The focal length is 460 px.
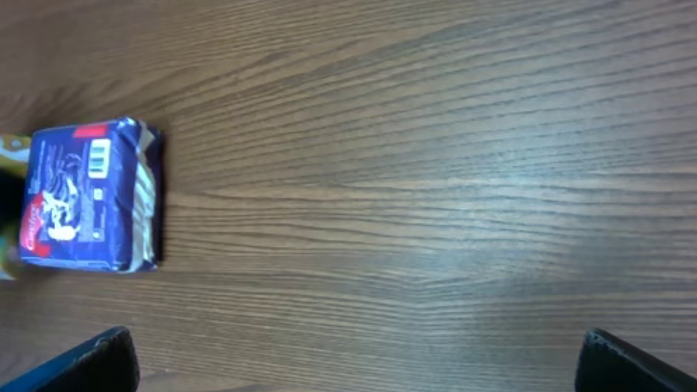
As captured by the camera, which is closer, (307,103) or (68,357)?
(68,357)

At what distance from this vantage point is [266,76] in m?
0.405

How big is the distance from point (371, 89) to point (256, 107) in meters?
0.108

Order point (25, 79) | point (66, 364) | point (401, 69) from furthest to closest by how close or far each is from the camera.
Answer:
point (25, 79), point (401, 69), point (66, 364)

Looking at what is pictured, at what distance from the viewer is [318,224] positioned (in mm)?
375

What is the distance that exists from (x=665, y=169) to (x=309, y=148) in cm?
25.7

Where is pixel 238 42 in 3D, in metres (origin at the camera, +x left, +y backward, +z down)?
(0.102, -0.419, -0.142)

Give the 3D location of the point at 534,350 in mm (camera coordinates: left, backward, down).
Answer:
(-127, -310, 105)

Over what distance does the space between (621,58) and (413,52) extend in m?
0.147

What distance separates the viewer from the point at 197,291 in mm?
412

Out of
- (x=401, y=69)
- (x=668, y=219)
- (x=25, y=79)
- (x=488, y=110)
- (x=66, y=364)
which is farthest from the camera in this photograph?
(x=25, y=79)

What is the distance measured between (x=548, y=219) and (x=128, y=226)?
336 millimetres

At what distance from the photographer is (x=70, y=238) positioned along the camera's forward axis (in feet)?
1.296

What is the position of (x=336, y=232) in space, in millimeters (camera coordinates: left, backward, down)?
(10, -369, 29)

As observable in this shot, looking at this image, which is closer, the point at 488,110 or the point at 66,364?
the point at 66,364

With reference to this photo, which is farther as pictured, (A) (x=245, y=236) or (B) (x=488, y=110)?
(A) (x=245, y=236)

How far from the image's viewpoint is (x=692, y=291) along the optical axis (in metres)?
0.281

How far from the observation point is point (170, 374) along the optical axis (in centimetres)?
41.5

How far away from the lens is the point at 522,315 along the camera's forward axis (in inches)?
12.40

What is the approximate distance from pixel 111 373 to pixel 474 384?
288 millimetres

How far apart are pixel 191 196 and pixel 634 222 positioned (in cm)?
35.6

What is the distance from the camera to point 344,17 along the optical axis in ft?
1.254

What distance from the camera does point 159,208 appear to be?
1.407ft
